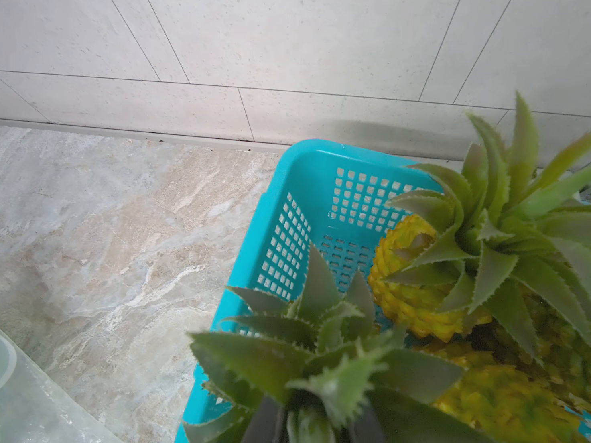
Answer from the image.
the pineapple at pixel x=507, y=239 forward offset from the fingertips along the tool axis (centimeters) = 4.5
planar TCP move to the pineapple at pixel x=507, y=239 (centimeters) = 8.9 right, 2.3 up
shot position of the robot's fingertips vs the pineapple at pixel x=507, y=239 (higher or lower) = lower
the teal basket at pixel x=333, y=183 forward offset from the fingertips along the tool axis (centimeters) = 19.9
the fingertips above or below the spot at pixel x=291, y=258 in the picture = below
